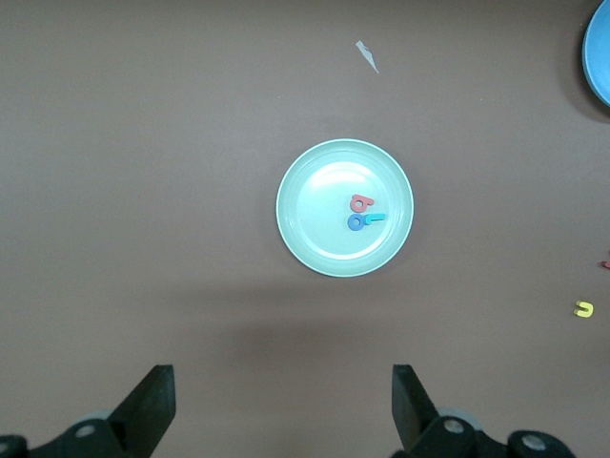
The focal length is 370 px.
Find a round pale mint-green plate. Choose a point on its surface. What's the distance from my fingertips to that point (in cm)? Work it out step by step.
Where the fingertips would meet: at (284, 372), depth ≈ 16.4 cm
Round pale mint-green plate: at (339, 169), depth ≈ 54.5 cm
Ahead = object depth - fingertip depth = 54.5 - 16.4 = 38.1 cm
Right of the fingertips ≈ 5.7 cm
Down from the fingertips ≈ -15.6 cm
Straight-line distance = √(ahead² + right² + down²) = √(38.1² + 5.7² + (-15.6)²) = 41.6 cm
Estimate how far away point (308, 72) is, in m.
0.539
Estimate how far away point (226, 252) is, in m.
0.555
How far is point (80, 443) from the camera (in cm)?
9.8
